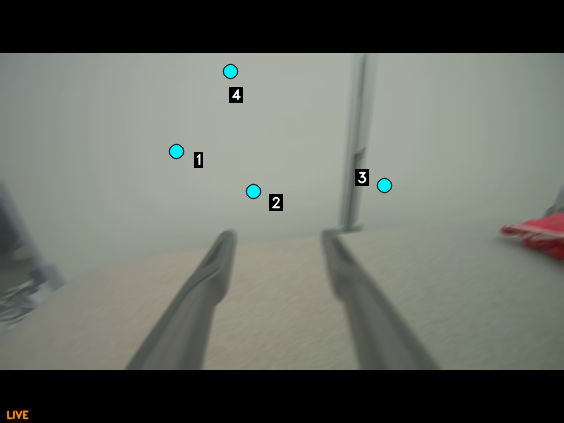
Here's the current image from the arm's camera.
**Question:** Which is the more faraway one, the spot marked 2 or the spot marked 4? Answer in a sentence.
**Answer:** Between the spot marked 2 and the spot marked 4, the more distant from the lens is the spot marked 2.

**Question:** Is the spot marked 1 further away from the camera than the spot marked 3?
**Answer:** no

